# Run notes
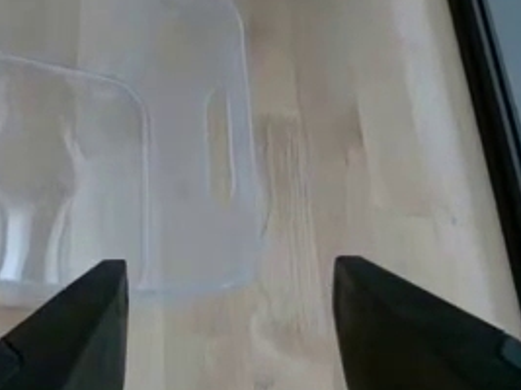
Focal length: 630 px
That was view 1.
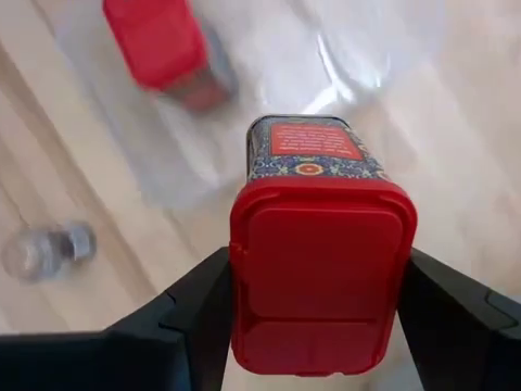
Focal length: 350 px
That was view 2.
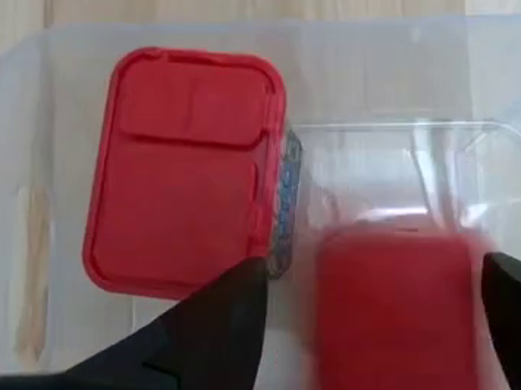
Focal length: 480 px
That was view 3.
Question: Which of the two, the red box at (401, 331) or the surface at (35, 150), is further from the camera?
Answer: The surface at (35, 150)

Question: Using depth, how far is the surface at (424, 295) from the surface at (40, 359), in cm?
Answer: 17.6 centimeters

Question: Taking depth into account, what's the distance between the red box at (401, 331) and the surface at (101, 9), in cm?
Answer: 19.7 centimeters

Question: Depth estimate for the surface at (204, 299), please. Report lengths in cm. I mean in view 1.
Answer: 31.2 centimeters

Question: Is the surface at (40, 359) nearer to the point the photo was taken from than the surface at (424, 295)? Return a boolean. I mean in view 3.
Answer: False

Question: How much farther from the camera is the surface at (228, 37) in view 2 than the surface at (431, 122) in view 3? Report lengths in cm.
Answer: 7.9 centimeters

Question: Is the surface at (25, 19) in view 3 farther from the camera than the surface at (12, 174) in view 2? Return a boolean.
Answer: False

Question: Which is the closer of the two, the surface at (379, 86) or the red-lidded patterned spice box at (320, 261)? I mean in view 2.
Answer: The red-lidded patterned spice box at (320, 261)

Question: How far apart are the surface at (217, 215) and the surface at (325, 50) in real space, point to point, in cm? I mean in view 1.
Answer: 15.5 centimeters

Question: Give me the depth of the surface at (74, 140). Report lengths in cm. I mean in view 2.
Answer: 30.6 centimeters

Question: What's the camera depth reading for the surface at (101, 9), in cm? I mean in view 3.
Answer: 22.7 centimeters

